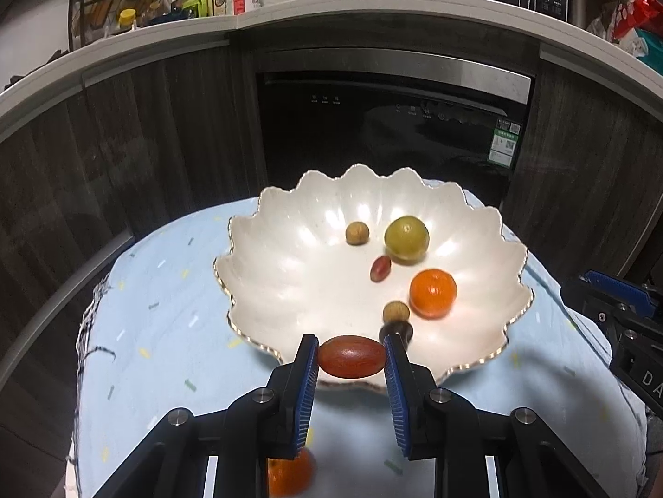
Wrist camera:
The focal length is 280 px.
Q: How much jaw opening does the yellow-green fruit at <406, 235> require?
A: 5 centimetres
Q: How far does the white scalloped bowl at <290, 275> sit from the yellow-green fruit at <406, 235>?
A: 13 centimetres
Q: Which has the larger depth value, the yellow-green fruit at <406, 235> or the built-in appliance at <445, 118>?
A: The built-in appliance
